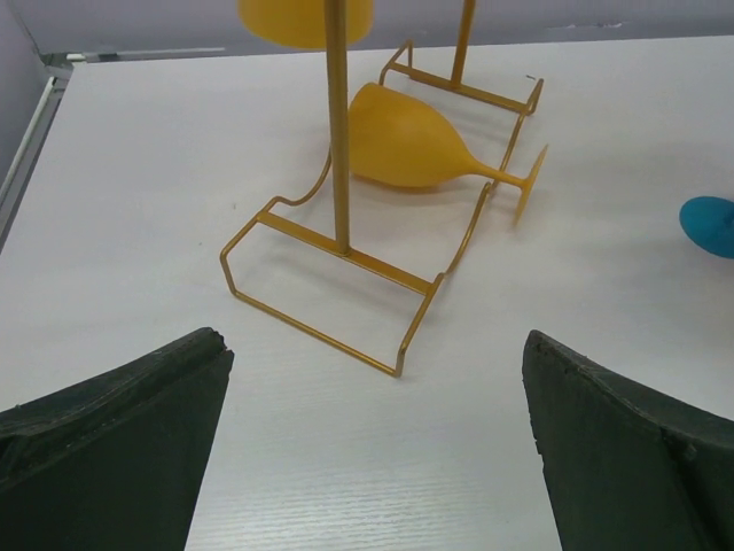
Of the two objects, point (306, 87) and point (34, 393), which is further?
point (306, 87)

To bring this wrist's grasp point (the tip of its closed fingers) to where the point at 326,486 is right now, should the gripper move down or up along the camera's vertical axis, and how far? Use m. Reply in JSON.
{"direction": "down", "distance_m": 0.120}

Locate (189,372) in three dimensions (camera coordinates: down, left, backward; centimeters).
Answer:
(2.4, 4.3, -12.3)

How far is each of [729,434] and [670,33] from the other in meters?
0.77

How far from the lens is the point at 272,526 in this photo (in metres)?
0.31

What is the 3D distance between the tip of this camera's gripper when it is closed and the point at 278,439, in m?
0.22

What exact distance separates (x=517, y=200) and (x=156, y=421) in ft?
1.37

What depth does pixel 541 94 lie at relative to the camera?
1.829ft

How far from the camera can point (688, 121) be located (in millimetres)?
530

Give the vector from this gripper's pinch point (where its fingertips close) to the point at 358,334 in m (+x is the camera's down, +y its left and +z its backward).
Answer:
(0.028, 0.008, -0.238)

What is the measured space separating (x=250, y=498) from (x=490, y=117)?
0.43 metres

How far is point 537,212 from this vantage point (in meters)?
0.46

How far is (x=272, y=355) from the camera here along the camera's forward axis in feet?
1.24

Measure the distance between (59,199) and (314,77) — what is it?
0.29m

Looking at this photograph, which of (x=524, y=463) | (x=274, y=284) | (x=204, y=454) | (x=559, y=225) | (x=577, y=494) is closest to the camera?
(x=577, y=494)

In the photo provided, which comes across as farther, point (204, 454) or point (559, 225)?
point (559, 225)

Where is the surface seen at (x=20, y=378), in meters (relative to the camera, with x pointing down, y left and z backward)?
(0.075, 0.253, -0.370)

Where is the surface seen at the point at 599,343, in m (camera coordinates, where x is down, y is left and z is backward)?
(0.053, -0.182, -0.379)

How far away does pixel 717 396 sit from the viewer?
0.35 metres

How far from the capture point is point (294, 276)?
41.9 cm

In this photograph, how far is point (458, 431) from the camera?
34.3 cm

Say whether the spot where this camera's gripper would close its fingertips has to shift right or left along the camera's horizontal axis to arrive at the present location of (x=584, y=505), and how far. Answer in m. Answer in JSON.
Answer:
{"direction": "right", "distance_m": 0.042}

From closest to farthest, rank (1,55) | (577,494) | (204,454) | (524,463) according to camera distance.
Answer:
1. (577,494)
2. (204,454)
3. (524,463)
4. (1,55)

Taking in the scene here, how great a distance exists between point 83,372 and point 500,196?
14.91 inches

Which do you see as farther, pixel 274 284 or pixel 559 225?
pixel 559 225

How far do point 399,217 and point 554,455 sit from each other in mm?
351

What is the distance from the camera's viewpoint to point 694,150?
1.649 ft
